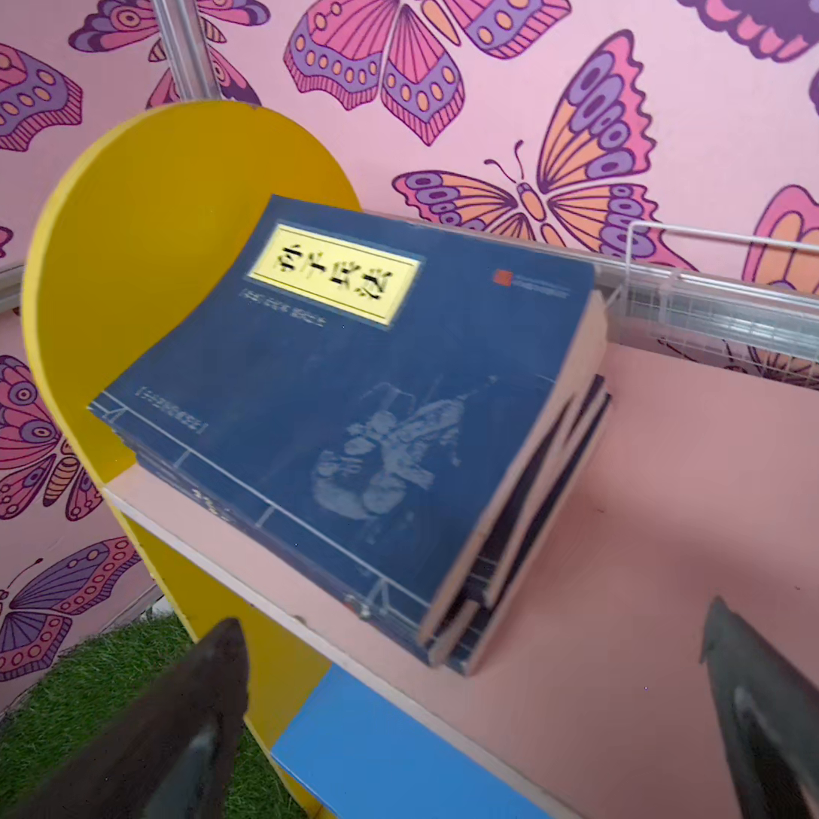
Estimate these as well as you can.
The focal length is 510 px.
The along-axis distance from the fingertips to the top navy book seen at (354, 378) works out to 0.112 m.
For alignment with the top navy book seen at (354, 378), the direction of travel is left.
